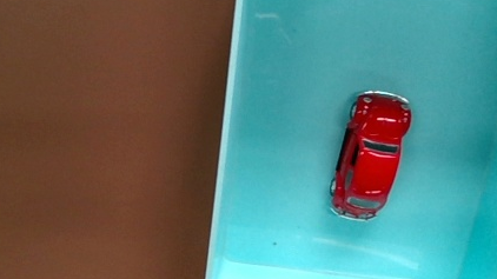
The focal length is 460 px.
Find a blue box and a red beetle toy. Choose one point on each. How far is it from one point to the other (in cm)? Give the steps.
Blue box: at (227, 145), depth ≈ 31.8 cm
Red beetle toy: at (371, 154), depth ≈ 36.2 cm
Gap in the image plane ≈ 11.7 cm
Depth gap = 36.2 - 31.8 = 4.4 cm
Distance = sqrt(gap in the image plane^2 + depth gap^2) = sqrt(11.7^2 + 4.4^2) = 12.5 cm
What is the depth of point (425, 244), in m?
0.416
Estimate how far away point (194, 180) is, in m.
0.420
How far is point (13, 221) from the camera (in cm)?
44.3
